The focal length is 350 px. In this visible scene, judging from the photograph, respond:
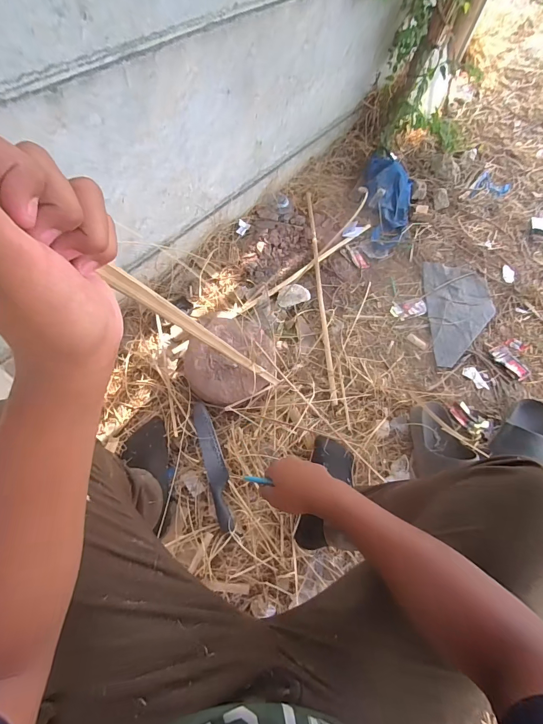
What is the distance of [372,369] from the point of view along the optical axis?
92.3 cm

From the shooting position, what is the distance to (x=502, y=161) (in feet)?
4.54

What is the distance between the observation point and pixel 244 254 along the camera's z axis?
107.2 centimetres

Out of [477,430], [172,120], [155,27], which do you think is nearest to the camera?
[155,27]

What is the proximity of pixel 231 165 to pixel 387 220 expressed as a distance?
572 mm

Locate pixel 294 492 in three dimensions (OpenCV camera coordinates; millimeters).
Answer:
(31, 171, 455)

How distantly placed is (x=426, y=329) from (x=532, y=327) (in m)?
0.30

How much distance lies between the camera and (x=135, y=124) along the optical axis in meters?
0.66

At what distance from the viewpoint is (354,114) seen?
131.0cm

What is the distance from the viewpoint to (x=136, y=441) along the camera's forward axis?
2.577 feet

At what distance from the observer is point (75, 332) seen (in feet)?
0.56

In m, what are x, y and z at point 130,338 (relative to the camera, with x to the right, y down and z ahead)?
(-0.358, -0.059, 0.885)

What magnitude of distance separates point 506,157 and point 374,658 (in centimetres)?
175.0

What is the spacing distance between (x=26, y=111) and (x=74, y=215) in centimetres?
52.2

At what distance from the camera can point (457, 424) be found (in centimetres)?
82.6

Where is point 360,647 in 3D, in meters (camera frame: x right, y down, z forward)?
(0.094, 0.302, 0.368)

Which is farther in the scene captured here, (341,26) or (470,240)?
(470,240)

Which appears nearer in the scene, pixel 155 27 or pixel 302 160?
pixel 155 27

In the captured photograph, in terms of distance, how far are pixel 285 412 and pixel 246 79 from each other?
2.563 feet

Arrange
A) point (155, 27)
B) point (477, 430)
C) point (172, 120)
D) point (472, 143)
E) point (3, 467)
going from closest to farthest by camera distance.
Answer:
point (3, 467) → point (155, 27) → point (172, 120) → point (477, 430) → point (472, 143)

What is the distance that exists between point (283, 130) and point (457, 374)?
865mm

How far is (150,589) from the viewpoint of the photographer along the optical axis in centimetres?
35.6

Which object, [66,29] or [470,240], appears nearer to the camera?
[66,29]
